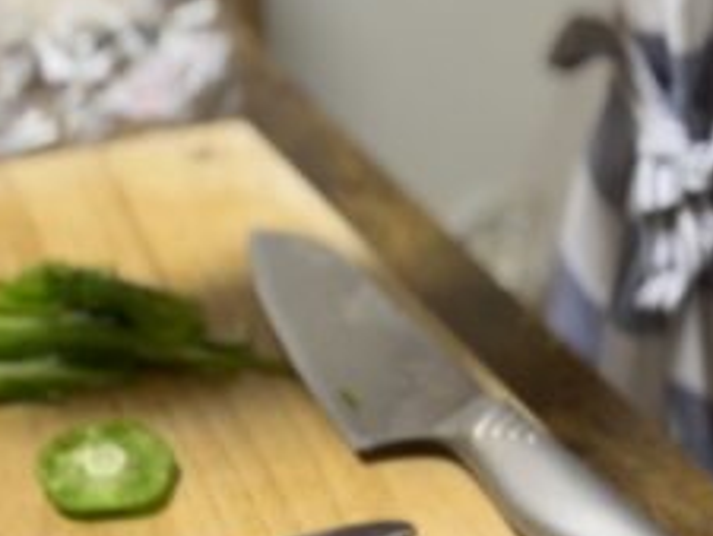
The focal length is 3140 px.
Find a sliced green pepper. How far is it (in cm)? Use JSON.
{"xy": [109, 470], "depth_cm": 108.2}
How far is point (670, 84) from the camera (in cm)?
127.7
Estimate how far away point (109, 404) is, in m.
1.135
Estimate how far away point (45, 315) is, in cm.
115.4
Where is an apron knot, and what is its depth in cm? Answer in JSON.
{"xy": [660, 185], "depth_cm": 126.8}
